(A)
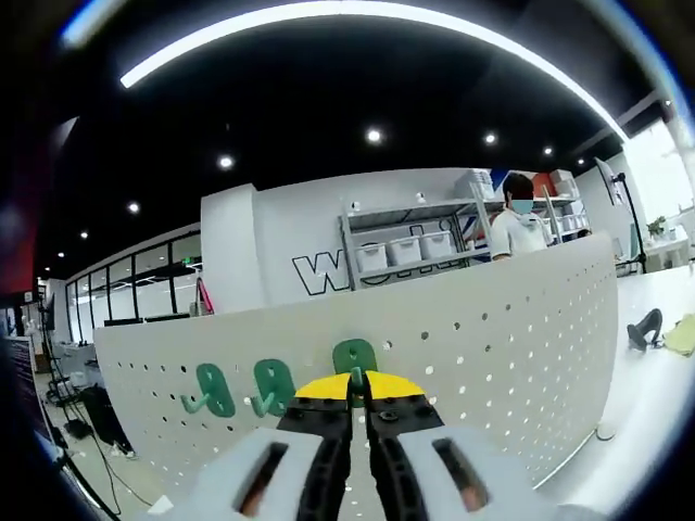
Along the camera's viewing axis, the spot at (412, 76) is 5.5 feet out.
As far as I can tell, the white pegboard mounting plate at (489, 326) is 0.5 feet from the camera.
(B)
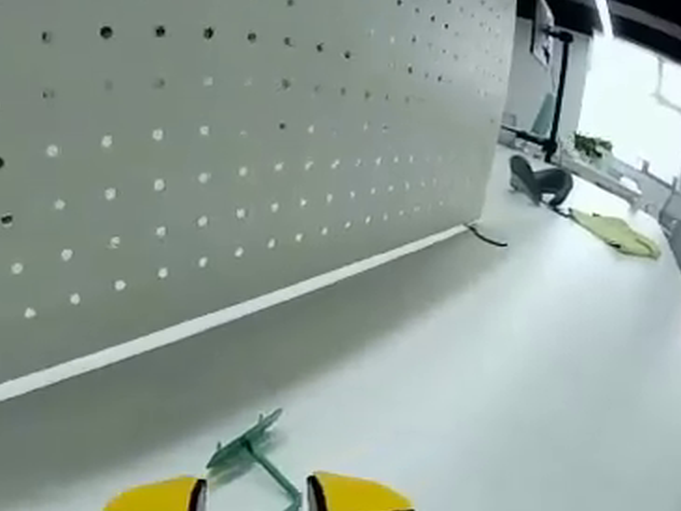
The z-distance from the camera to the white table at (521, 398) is 0.8 feet.
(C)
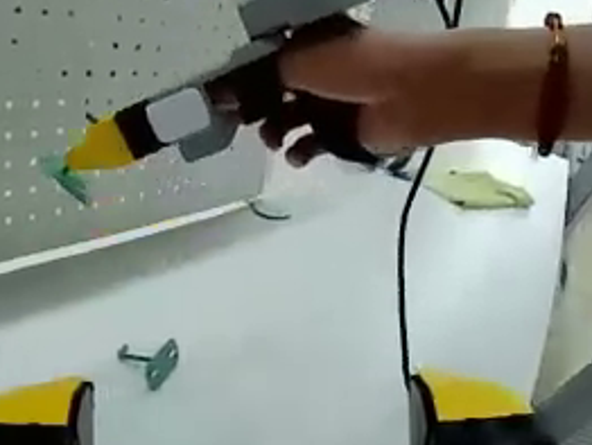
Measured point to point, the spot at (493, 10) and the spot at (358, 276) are 18.1 feet apart.
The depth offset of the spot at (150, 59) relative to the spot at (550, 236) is -1.1 feet.
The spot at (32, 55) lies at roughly 1.1 feet from the camera.
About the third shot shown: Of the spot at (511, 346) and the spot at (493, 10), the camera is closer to the spot at (511, 346).
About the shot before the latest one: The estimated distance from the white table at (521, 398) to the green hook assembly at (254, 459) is 0.6 feet.
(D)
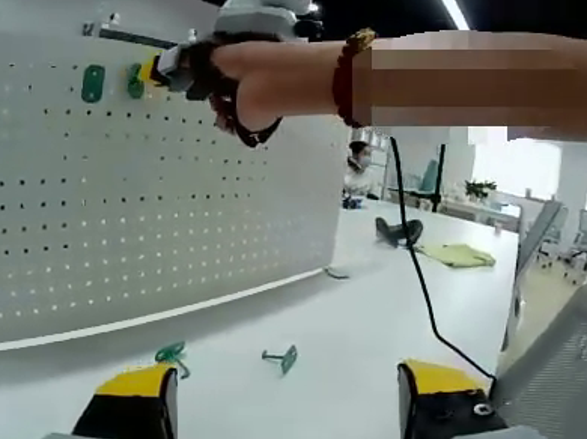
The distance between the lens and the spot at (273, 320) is 1.6 feet.
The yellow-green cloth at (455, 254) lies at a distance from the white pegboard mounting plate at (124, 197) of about 3.1 feet.
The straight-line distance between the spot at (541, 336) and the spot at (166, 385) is 1.4 feet.
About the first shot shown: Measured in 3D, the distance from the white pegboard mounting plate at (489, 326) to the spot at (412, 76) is 8.3 feet.
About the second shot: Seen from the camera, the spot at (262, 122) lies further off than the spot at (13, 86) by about 0.3 feet.
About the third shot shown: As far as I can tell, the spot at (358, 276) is 1.7 feet from the camera.
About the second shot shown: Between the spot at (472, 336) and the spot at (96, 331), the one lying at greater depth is the spot at (472, 336).
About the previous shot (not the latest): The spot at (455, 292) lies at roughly 1.7 feet from the camera.
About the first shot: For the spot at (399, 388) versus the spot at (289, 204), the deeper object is the spot at (289, 204).
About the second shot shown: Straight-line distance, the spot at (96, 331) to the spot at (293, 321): 0.4 feet.
